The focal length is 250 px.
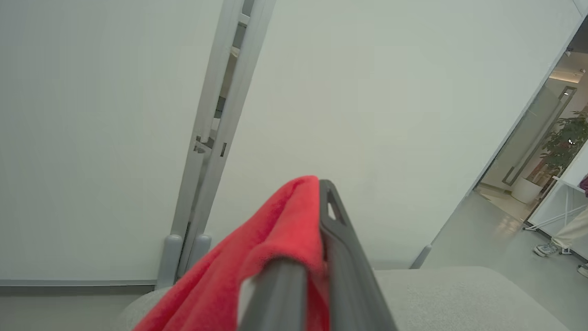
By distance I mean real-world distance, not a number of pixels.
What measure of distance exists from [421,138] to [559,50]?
0.578m

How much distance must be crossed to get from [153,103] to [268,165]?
287 millimetres

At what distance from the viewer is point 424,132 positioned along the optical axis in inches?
30.09

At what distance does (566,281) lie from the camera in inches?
86.64

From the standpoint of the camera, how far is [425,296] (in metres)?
0.578

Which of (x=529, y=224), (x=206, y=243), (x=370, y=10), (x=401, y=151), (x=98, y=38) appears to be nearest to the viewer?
(x=98, y=38)

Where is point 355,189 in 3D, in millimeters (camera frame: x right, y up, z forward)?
(194, -76, 793)

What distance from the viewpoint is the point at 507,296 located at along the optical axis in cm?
68.9

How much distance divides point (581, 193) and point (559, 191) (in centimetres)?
21.0

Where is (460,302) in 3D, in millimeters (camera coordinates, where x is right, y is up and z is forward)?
(414, -340, 599)

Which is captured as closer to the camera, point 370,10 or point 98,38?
point 98,38

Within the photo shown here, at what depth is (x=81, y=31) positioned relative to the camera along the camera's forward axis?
0.419 meters

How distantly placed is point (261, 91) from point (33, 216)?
544 mm

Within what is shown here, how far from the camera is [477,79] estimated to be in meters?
0.722

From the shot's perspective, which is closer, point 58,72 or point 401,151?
point 58,72

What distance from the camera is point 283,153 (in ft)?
2.150

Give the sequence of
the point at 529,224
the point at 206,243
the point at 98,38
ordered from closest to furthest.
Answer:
1. the point at 98,38
2. the point at 206,243
3. the point at 529,224

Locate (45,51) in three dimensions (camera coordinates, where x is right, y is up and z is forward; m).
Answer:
(-0.409, 0.188, 0.418)

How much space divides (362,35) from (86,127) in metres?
0.595

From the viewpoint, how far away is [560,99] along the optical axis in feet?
10.460

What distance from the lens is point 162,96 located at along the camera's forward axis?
0.511 metres

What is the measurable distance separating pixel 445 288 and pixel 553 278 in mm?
2660
